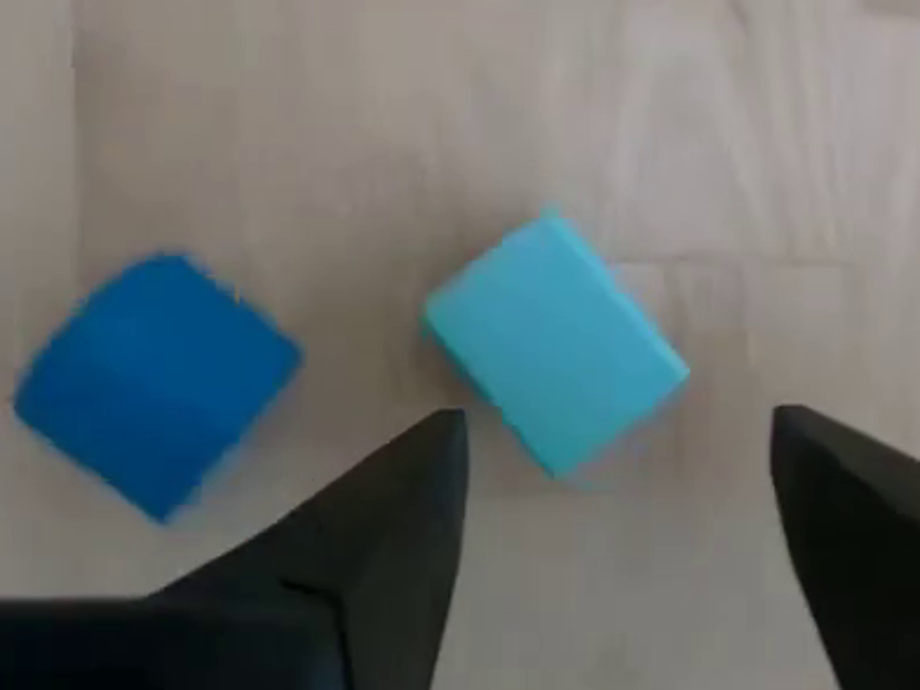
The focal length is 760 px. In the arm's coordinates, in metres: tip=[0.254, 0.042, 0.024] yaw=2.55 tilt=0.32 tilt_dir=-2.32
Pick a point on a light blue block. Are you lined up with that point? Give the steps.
Light blue block: pixel (552, 371)
Where the gripper would land: (605, 416)
Error right in the image ≈ -0.009 m
Error up in the image ≈ 0.007 m
Image right, in the arm's axes = (cos(yaw), sin(yaw)) = (cos(2.55), sin(2.55)) = (-0.830, 0.558)
Image up, in the arm's axes = (-sin(yaw), cos(yaw)) = (-0.558, -0.830)
Move = error right × image right + error up × image up = -0.009 × (-0.830, 0.558) + 0.007 × (-0.558, -0.830) = (0.004, -0.011) m
Target = tip + move = (0.254, 0.042) + (0.004, -0.011) = (0.258, 0.031) m
Length of the move = √(0.004² + (-0.011)²) = 0.012 m
Lined up (within 0.02 m)? 0.012 < 0.02, so yes
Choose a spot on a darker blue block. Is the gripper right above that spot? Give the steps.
Darker blue block: pixel (156, 379)
Where the gripper would land: (605, 416)
Error right in the image ≈ -0.071 m
Error up in the image ≈ 0.007 m
Image right, in the arm's axes = (cos(yaw), sin(yaw)) = (cos(2.55), sin(2.55)) = (-0.830, 0.558)
Image up, in the arm's axes = (-sin(yaw), cos(yaw)) = (-0.558, -0.830)
Move = error right × image right + error up × image up = -0.071 × (-0.830, 0.558) + 0.007 × (-0.558, -0.830) = (0.055, -0.045) m
Target = tip + move = (0.254, 0.042) + (0.055, -0.045) = (0.309, -0.003) m
Length of the move = √(0.055² + (-0.045)²) = 0.071 m
Lined up (within 0.02 m)? 0.071 ≥ 0.02, so no
